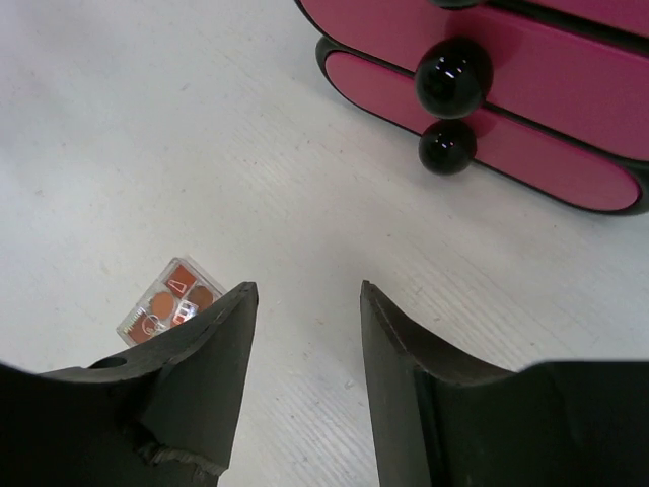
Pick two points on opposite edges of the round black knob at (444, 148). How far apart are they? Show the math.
Real span ≈ 2.9 cm
Edge pixels: (419, 148), (476, 148)
Span in pixels = 476 - 419 = 57 px
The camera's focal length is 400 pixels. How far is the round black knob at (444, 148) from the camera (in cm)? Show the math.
Distance from the camera = focal length × real span / span in pixels = 400 × 2.9 / 57 = 20.4 cm
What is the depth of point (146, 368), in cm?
7.2
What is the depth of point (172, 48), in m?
0.33
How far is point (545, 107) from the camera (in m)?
0.16
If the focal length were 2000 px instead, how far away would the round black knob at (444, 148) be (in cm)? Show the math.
Distance from the camera = focal length × real span / span in pixels = 2000 × 2.9 / 57 = 101.8 cm
